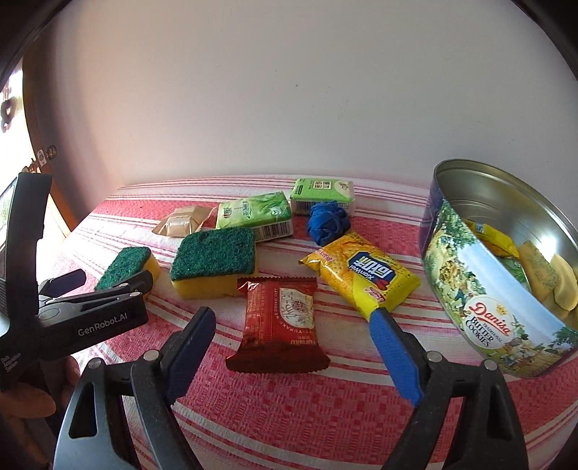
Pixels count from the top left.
[INFO] the spot at x=432, y=130 depth value: 23.3 centimeters.
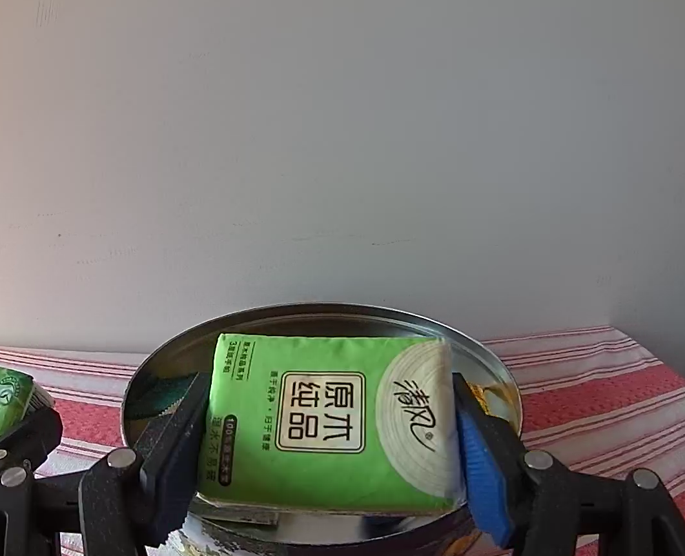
[INFO] the pale green tissue pack located at x=330, y=426 depth value: 9.4 centimeters.
